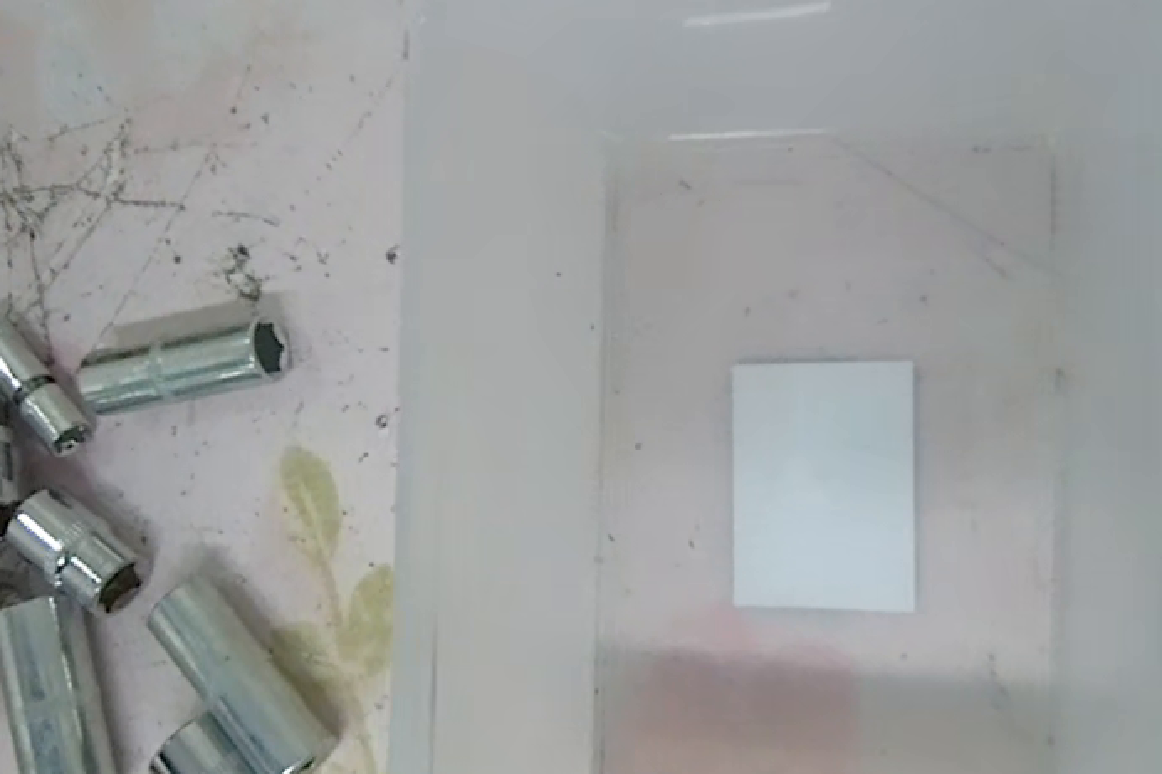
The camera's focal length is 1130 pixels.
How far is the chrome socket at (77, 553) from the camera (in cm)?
25.9
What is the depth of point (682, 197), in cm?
23.2
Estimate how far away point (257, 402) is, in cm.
26.3
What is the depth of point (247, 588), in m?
0.264
